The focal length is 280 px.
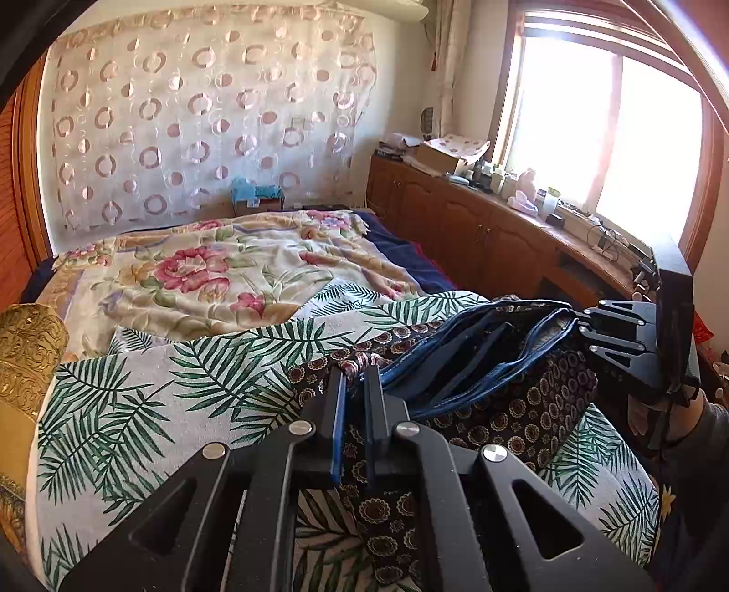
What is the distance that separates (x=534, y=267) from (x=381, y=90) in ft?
5.159

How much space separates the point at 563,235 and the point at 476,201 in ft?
1.601

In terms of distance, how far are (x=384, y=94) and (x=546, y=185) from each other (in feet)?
4.165

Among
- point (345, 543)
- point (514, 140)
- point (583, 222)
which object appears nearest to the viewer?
point (345, 543)

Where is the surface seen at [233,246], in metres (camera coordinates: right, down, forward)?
(-0.424, -0.204, 0.887)

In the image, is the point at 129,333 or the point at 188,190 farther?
the point at 188,190

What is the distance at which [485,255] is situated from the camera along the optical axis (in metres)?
1.332

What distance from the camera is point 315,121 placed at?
153.0 centimetres

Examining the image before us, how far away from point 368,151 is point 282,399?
2.034m

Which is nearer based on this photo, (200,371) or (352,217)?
(200,371)

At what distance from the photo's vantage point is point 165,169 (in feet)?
4.095

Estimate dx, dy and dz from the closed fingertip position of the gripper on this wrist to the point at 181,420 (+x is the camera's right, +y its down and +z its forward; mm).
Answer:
(-134, 53, 42)

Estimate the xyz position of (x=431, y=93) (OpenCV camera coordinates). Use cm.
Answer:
(54.7, -157.4, 158.8)

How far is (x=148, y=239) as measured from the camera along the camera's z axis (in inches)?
32.92

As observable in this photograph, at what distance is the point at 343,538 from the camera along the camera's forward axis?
130mm

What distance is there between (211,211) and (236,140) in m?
0.487

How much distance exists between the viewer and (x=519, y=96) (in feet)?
3.955

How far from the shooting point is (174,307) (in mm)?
604

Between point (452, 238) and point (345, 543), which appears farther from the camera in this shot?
point (452, 238)

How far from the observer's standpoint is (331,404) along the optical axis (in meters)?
0.089

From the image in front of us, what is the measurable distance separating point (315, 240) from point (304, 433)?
3.248 ft

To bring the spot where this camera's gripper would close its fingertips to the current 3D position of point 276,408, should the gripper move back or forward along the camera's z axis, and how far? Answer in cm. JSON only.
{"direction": "forward", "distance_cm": 7.0}

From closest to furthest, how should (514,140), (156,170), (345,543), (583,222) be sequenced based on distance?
(345,543) < (583,222) < (156,170) < (514,140)

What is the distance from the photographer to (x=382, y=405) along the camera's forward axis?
90 mm

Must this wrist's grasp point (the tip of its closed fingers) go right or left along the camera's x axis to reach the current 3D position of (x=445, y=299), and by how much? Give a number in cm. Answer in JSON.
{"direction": "right", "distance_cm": 11.3}

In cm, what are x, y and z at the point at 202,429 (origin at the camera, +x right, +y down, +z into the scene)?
(-11.5, 9.2, 17.2)

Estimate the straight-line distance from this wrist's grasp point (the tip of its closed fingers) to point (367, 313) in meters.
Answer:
0.175
